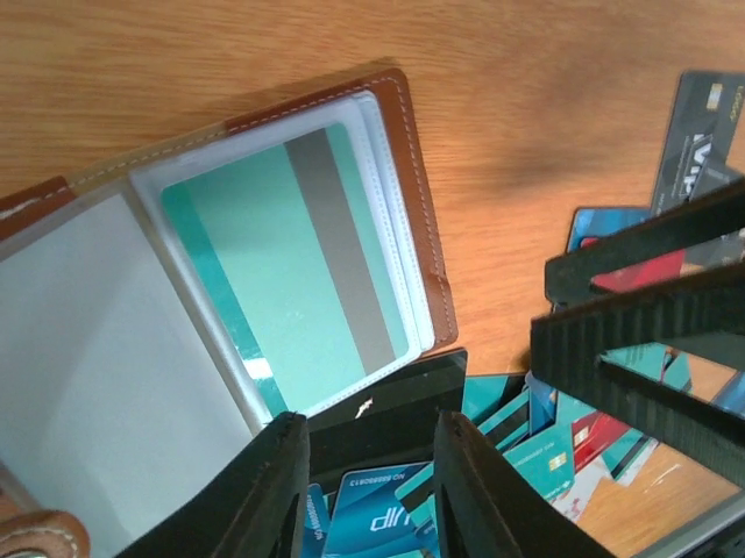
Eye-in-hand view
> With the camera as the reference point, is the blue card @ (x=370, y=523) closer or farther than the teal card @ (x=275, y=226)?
Farther.
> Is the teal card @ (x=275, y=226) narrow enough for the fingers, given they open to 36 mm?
No.
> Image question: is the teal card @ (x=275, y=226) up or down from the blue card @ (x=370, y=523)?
Up.
